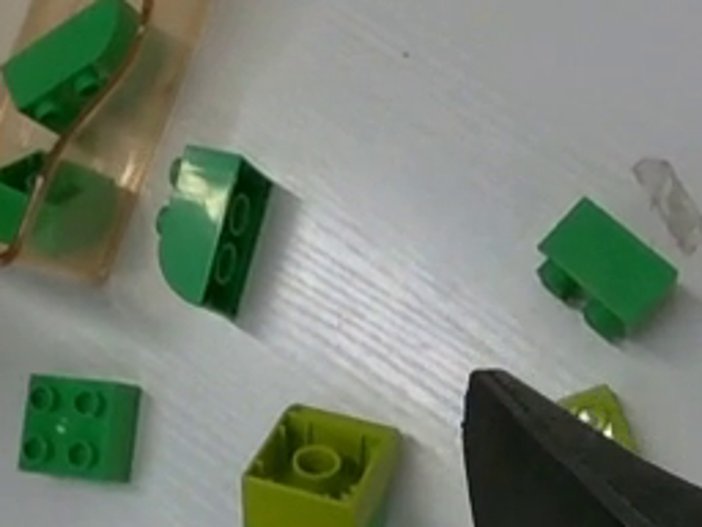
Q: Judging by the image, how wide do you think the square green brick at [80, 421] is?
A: 1.4 inches.
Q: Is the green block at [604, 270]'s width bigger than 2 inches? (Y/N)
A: N.
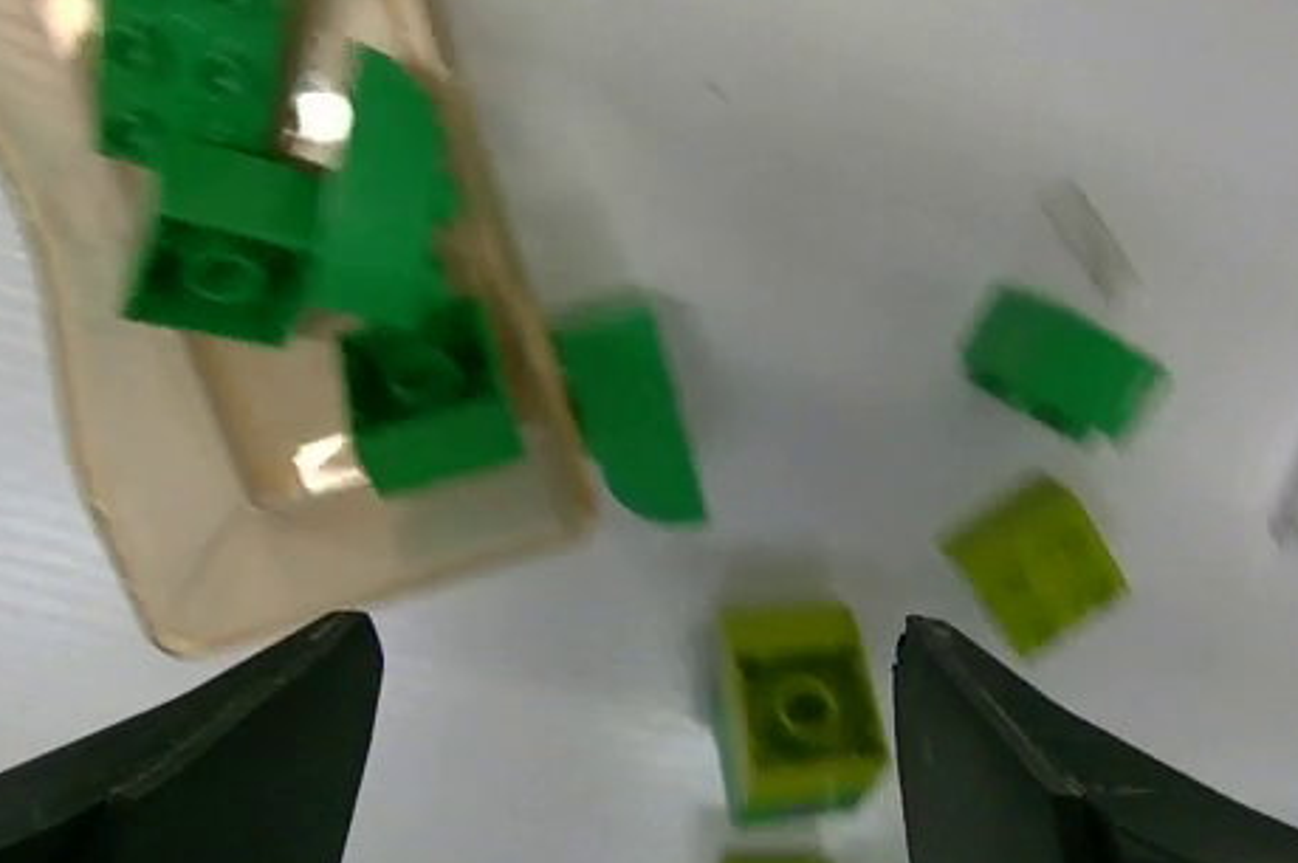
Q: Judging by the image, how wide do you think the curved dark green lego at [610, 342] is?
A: 0.8 inches.
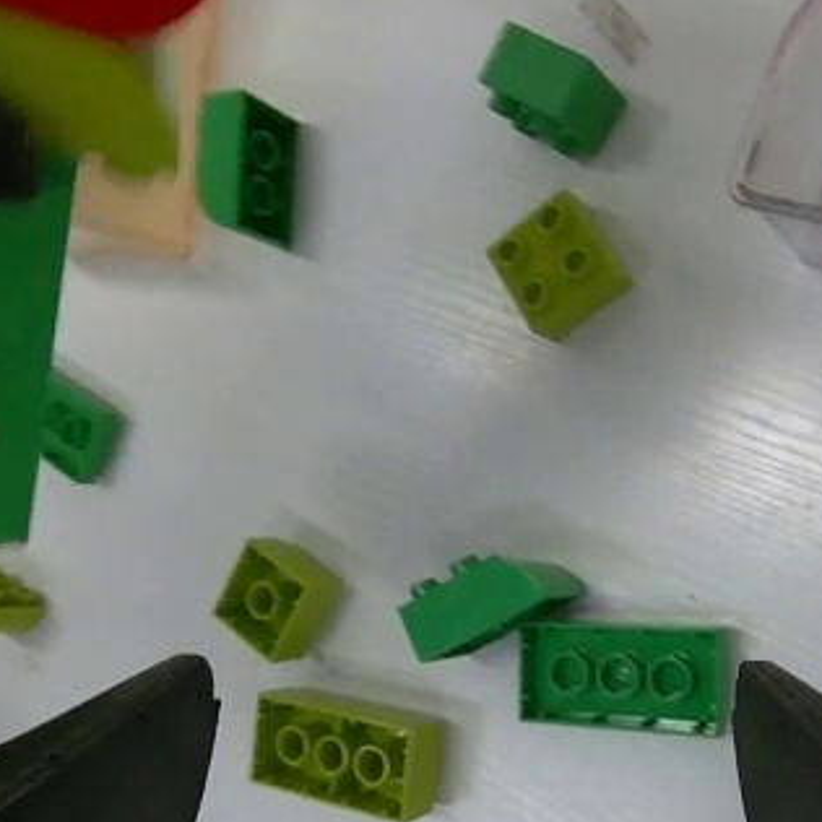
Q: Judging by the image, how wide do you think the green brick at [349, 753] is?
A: 1.4 inches.
